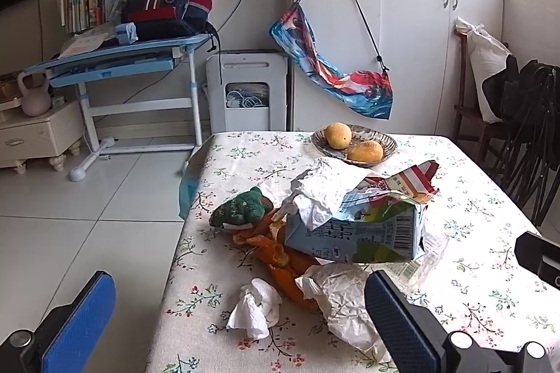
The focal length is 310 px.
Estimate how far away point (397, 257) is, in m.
0.209
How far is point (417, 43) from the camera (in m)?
1.174
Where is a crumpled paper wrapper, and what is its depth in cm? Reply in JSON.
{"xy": [346, 302], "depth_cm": 21.2}
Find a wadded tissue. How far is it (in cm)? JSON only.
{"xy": [256, 308], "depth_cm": 23.9}
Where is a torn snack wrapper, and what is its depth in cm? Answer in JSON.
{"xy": [411, 182], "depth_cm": 28.0}
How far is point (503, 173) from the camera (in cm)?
108.2
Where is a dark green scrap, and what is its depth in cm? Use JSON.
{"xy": [243, 207], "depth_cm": 32.5}
